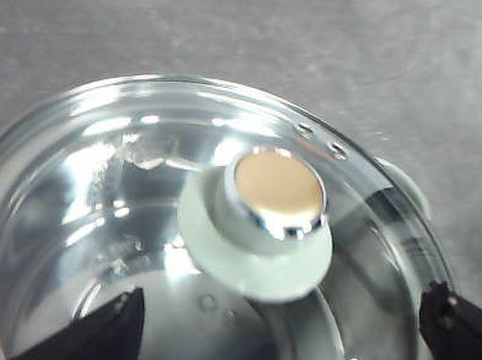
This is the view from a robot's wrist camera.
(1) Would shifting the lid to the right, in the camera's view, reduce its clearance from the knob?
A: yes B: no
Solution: A: yes
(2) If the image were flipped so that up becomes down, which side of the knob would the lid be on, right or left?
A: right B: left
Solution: B: left
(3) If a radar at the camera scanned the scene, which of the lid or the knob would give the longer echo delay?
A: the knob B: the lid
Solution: B: the lid
